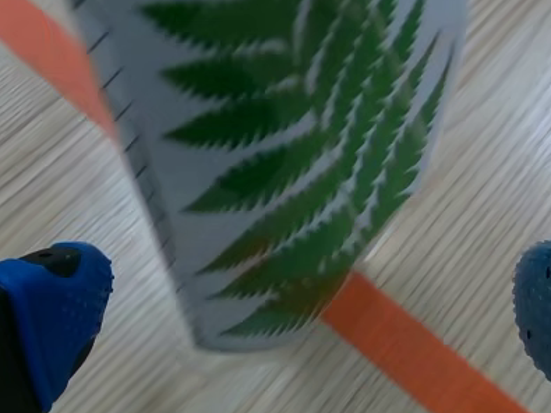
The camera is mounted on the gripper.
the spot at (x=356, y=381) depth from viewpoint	0.162 m
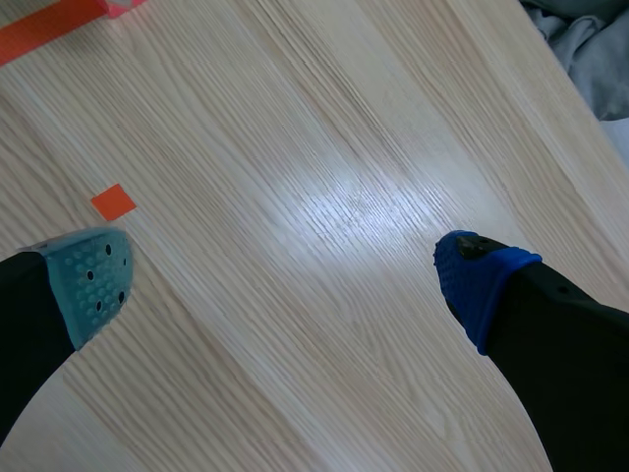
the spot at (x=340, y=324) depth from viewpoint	0.282 m
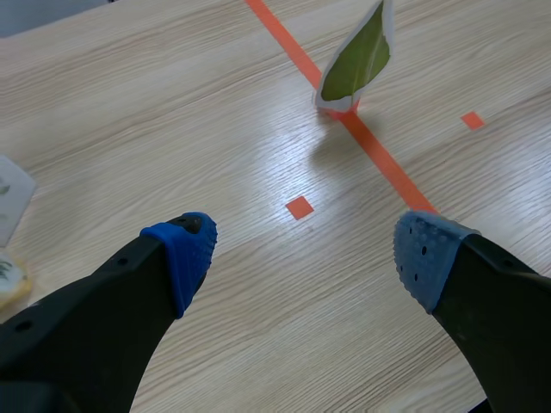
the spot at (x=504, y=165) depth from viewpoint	0.341 m
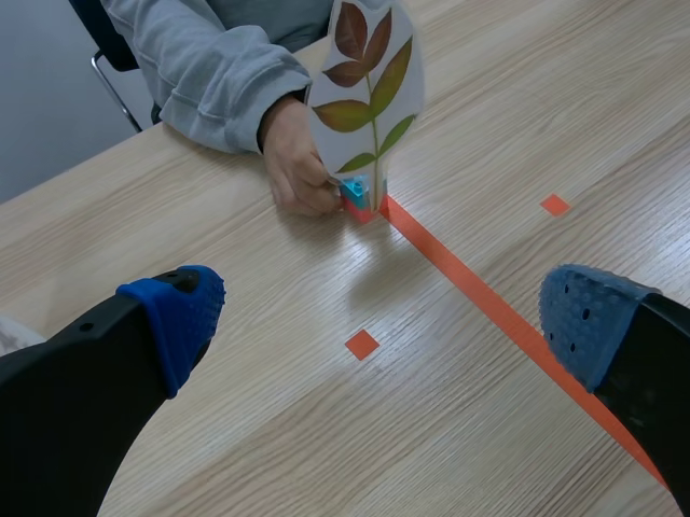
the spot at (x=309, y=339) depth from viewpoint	0.342 m
